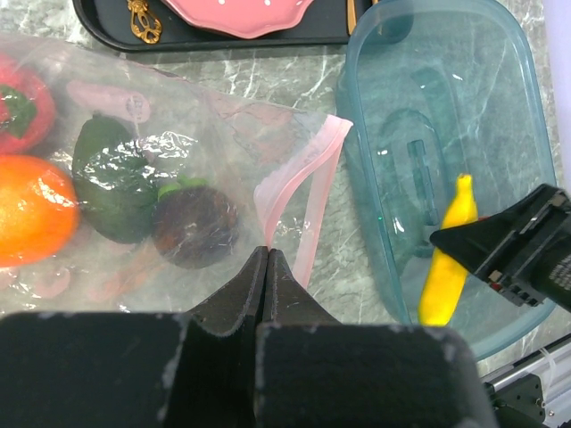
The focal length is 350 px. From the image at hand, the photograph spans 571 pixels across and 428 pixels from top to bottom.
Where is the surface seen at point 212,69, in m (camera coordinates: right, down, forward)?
(-0.068, -0.139, 0.329)

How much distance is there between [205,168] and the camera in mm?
320

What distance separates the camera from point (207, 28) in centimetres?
31.1

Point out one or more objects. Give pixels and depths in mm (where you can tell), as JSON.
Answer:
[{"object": "dark purple round fruit", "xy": [194, 224], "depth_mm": 307}, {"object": "dark green fruit", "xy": [111, 174], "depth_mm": 276}, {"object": "clear bag", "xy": [179, 144]}, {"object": "pink zipper", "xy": [289, 189]}]

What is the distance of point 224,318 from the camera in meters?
0.075

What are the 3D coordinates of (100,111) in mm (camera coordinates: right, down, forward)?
(-150, -85, 283)

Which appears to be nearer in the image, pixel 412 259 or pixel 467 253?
pixel 467 253

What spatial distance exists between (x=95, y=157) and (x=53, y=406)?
282mm

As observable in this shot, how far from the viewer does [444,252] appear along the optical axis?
36.2cm

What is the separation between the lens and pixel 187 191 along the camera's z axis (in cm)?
30.7

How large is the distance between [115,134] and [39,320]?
0.285m

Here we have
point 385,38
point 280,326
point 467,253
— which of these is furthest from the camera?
point 385,38

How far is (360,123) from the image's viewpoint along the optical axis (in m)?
0.304

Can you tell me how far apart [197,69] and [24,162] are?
164 millimetres

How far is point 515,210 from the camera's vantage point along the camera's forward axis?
31.1cm

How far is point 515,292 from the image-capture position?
310 mm

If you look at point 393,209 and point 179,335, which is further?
point 393,209

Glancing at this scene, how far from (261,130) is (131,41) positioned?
13.7 cm
